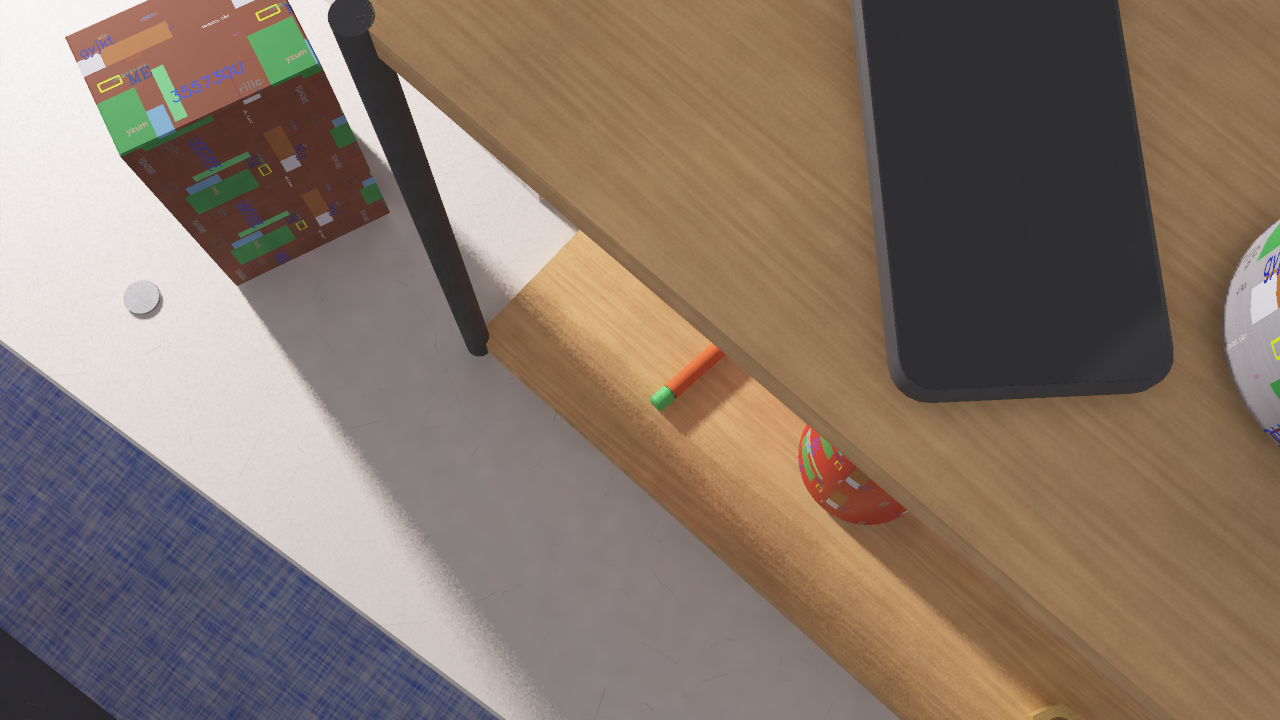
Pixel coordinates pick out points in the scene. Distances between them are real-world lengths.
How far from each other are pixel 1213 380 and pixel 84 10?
0.634m

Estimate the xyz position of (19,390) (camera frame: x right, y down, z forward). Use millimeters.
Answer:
(-730, 36, 1560)

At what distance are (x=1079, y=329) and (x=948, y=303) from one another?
0.033 meters

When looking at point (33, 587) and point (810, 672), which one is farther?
point (33, 587)

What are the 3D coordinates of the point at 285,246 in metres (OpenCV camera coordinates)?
(-0.182, -0.058, 0.680)

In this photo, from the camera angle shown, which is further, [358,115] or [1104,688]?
[358,115]

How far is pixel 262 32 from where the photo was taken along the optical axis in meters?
0.547

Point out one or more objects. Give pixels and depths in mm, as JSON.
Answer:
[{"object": "box", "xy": [230, 127], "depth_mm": 554}]

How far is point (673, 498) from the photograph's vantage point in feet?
2.140

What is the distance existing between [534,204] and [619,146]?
0.357 meters

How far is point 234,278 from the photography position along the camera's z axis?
684mm

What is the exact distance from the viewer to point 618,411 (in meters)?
0.663

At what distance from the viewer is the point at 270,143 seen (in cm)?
58.1

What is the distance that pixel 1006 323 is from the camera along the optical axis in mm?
335

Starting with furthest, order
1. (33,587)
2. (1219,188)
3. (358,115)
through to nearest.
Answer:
(33,587)
(358,115)
(1219,188)

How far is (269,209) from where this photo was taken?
63.5cm

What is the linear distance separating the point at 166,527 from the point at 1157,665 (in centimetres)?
137.7

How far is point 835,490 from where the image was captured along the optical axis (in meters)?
0.602
